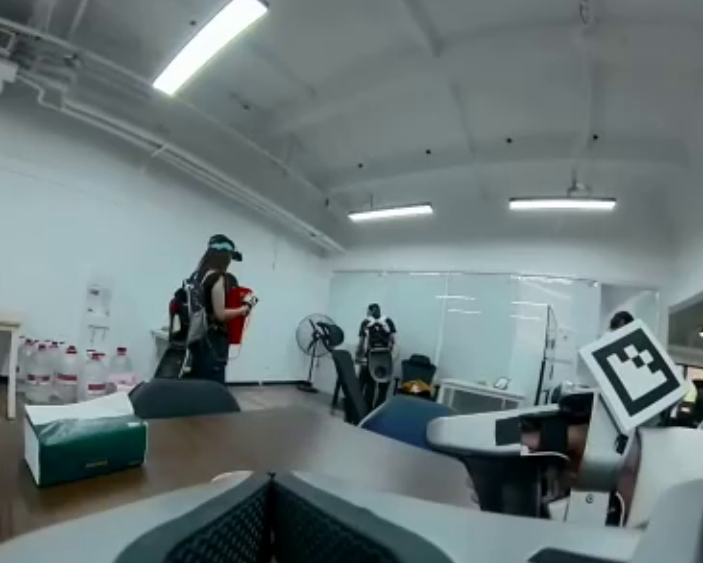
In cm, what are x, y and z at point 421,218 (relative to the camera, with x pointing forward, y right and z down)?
(519.9, 121.4, -109.1)

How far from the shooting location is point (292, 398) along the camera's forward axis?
154.03 inches

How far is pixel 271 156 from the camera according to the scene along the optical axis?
325.5cm

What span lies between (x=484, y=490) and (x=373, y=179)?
466.2 centimetres

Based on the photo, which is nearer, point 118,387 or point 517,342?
point 118,387

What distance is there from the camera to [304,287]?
5.118 m

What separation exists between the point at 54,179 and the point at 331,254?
4637mm

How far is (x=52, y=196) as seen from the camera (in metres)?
1.821

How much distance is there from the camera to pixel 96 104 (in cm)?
197.4

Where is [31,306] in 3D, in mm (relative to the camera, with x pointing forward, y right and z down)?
(1576, -2768, 93)

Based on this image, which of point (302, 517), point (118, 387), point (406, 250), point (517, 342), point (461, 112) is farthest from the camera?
point (406, 250)

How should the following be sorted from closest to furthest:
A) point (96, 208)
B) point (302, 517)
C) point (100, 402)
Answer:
1. point (302, 517)
2. point (100, 402)
3. point (96, 208)

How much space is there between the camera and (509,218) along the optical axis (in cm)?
461.0

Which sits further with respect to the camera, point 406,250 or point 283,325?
point 406,250

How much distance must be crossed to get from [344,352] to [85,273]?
2579mm

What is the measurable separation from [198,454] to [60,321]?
2.771m

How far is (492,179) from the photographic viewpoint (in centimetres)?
424.2

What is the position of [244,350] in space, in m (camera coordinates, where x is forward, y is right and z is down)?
(3.866, -1.501, 0.980)

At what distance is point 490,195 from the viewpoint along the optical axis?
15.213 feet

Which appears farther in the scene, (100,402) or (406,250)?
(406,250)

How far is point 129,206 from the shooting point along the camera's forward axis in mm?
2536

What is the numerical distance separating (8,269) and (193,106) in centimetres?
227.8

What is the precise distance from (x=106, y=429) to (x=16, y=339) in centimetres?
207.2
